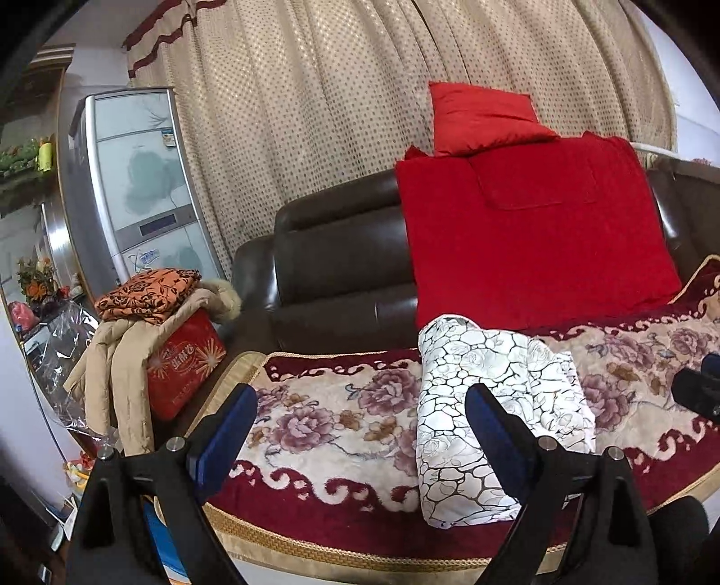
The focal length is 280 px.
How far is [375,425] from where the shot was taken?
1.510 feet

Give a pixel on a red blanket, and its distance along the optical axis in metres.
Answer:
(540, 225), 0.594 metres

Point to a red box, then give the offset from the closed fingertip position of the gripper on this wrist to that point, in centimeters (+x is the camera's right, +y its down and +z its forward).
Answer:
(185, 360), offset (-44.3, 9.4, 46.7)

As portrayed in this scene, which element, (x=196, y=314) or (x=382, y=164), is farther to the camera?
(x=382, y=164)

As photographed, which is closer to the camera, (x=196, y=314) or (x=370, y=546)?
(x=370, y=546)

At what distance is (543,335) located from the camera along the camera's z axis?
0.52 metres

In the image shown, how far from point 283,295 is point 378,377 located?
0.49 metres

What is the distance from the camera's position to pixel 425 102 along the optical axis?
2.534ft

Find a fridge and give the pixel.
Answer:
[135,180]

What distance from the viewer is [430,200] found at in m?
0.71

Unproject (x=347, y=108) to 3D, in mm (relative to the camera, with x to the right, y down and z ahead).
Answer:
(-42, -738, 821)

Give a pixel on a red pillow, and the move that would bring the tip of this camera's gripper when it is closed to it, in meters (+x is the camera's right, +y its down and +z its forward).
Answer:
(482, 117), offset (0.395, -0.651, 0.535)

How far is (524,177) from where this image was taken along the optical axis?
607 mm

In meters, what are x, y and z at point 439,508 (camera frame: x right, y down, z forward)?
(0.082, 0.202, 0.220)

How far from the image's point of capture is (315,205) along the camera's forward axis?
0.87 meters

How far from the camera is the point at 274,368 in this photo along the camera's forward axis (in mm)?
744

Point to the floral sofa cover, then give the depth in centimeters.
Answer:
(342, 419), 50.1 centimeters

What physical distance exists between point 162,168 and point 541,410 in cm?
142.0

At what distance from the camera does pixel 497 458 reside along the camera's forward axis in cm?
7.8

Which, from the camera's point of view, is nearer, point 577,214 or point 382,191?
point 577,214

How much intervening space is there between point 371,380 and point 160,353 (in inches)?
19.87

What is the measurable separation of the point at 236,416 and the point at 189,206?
125.7 cm
